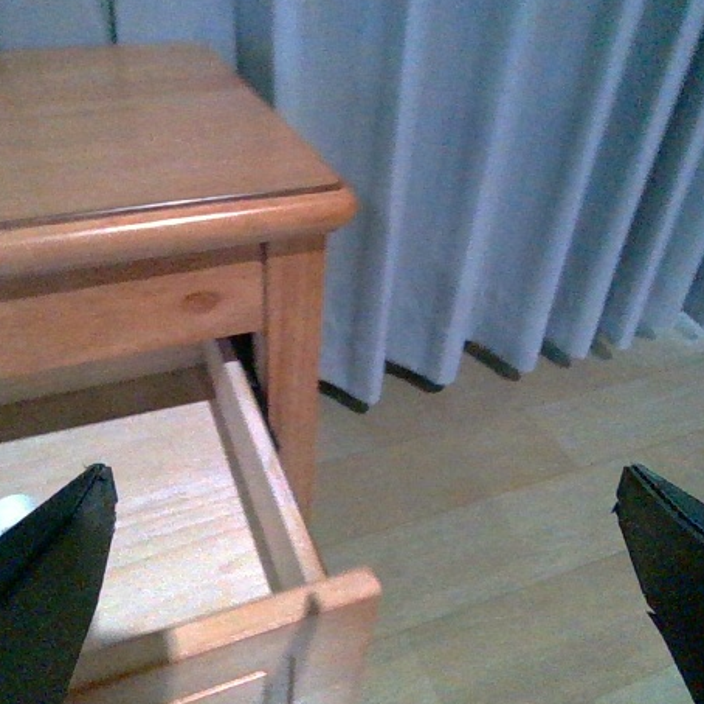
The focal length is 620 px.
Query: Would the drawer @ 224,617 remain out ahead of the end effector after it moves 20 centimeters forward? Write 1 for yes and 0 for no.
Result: 0
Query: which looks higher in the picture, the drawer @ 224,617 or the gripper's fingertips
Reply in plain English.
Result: In the picture, the gripper's fingertips appear higher than the drawer @ 224,617.
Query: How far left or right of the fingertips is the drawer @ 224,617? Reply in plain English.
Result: Best guess: 4.3 centimeters left.
